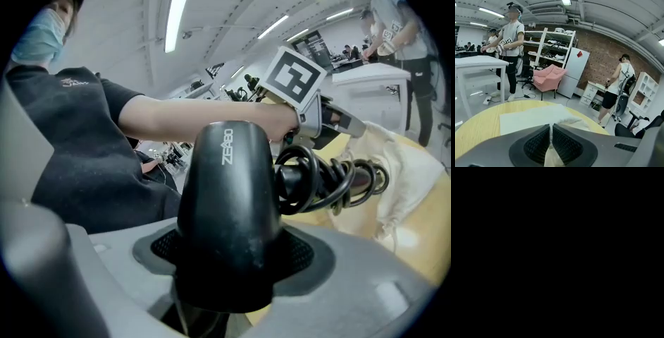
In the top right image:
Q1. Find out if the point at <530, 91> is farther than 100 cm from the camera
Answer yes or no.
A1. Yes.

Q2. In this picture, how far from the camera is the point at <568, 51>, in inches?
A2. Approximately 82.4 in.

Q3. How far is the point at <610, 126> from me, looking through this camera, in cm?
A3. Approximately 162.5 cm.

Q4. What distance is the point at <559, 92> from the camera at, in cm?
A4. Approximately 250.4 cm.

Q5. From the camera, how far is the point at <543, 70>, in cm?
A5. Approximately 211.5 cm.

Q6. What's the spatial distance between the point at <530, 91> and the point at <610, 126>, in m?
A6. Approximately 2.552 m.

